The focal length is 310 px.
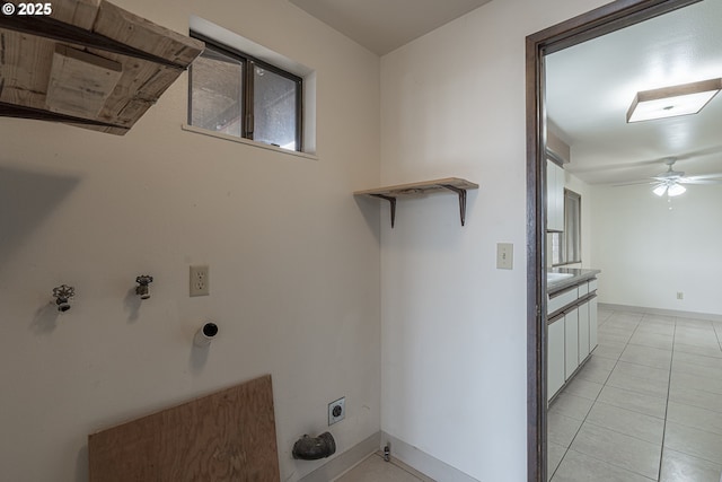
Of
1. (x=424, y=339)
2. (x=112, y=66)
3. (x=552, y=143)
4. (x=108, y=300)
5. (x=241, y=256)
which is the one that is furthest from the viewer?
(x=552, y=143)

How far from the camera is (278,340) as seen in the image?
1.55m

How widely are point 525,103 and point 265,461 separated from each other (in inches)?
80.2

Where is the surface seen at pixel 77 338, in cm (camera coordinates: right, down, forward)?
(-93, 32, 103)

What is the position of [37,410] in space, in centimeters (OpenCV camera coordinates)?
(-100, 52, 97)

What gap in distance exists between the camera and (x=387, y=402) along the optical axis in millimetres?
2037

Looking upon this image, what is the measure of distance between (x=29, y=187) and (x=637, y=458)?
3115mm

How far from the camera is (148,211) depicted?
117cm

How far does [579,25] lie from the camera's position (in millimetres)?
1335

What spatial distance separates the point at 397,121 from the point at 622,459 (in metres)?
2.42

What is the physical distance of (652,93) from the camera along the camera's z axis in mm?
2293

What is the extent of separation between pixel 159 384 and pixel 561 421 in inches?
96.2

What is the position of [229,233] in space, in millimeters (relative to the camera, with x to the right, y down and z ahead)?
(-577, -35, 1381)

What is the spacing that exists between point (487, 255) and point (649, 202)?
5222 millimetres

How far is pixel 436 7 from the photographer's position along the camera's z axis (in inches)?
64.2

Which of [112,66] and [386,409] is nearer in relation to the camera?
[112,66]

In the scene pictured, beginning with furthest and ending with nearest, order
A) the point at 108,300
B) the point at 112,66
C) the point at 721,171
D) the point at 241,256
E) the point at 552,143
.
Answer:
the point at 721,171, the point at 552,143, the point at 241,256, the point at 108,300, the point at 112,66

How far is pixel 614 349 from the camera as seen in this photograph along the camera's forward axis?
138 inches

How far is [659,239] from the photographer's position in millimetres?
4922

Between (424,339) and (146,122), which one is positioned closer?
(146,122)

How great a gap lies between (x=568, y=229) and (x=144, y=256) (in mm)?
4452

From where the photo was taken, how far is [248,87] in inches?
61.5
